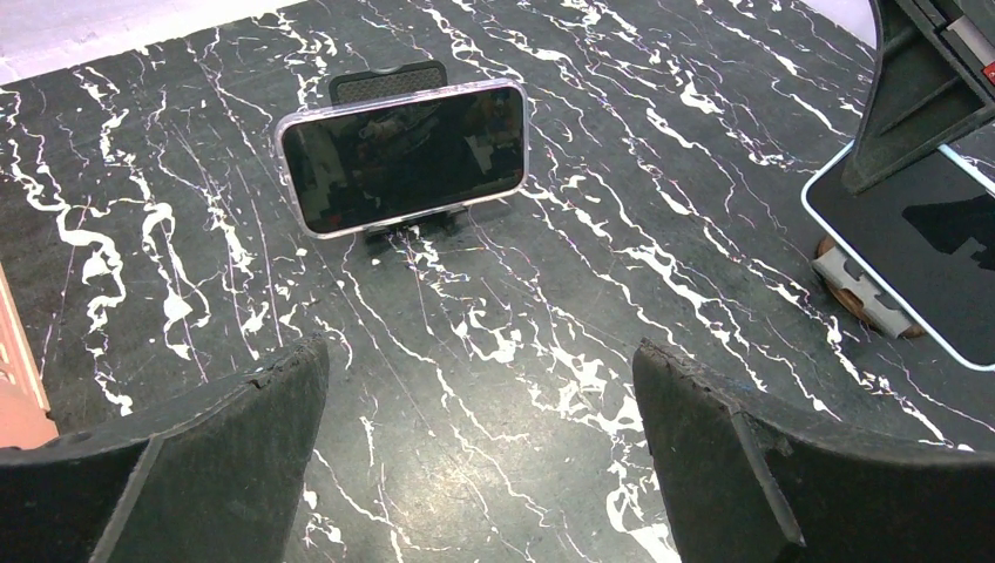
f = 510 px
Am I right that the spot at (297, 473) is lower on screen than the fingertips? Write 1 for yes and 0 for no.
1
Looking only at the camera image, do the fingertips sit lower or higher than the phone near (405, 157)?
lower
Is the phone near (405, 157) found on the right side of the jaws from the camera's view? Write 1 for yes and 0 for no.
0
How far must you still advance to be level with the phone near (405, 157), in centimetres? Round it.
17
